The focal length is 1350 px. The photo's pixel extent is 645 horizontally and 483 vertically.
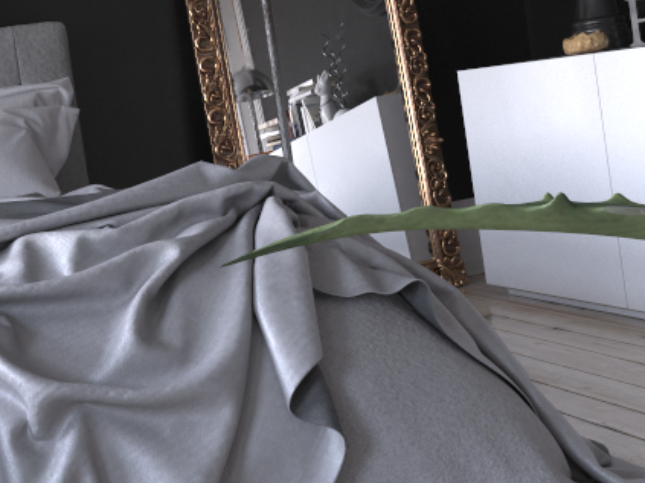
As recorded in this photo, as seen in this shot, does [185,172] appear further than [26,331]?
Yes

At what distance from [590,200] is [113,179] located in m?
1.87

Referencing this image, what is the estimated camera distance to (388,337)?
270 centimetres

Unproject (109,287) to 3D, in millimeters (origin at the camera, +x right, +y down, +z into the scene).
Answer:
(-411, 88, 2589)

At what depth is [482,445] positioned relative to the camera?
2617mm

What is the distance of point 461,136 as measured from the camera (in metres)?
5.89

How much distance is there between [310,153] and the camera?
17.9 ft

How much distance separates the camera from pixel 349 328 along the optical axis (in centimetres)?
268

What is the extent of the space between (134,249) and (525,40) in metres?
3.69

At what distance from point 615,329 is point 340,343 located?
201cm

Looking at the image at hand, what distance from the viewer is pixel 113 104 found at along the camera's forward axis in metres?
5.30

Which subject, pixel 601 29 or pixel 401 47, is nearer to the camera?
pixel 601 29

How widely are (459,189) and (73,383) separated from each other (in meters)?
3.68

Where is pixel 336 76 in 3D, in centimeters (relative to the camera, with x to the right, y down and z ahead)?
(6, -67, 551)

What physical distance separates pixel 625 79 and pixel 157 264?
84.6 inches

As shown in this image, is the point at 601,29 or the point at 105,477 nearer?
the point at 105,477

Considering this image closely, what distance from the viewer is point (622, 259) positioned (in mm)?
4482

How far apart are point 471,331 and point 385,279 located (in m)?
0.24

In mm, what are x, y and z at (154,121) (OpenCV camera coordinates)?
(-671, -482, 5363)

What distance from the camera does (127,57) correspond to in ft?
17.4

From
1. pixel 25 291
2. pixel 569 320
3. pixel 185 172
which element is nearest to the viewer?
pixel 25 291

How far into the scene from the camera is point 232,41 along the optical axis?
5347 mm

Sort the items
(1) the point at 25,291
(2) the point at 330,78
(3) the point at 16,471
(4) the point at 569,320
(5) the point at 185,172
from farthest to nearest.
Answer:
1. (2) the point at 330,78
2. (4) the point at 569,320
3. (5) the point at 185,172
4. (1) the point at 25,291
5. (3) the point at 16,471
